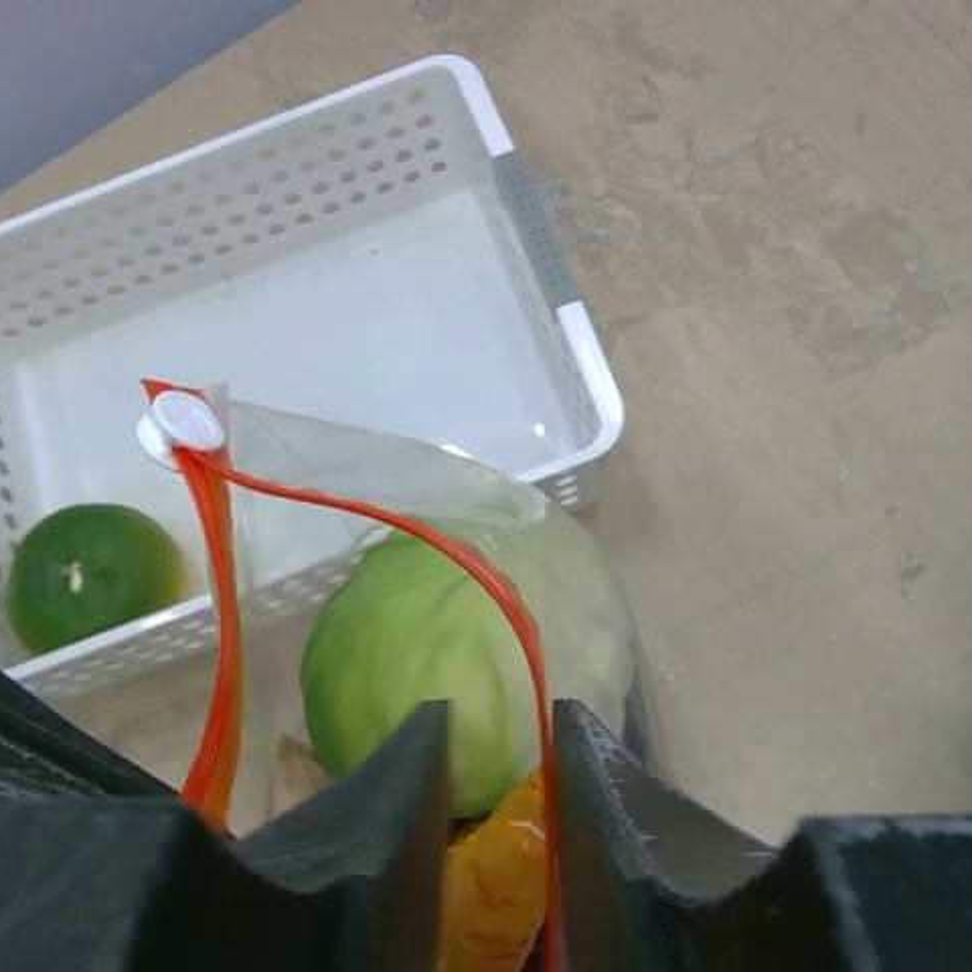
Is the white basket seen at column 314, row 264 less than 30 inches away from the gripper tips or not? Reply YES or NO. YES
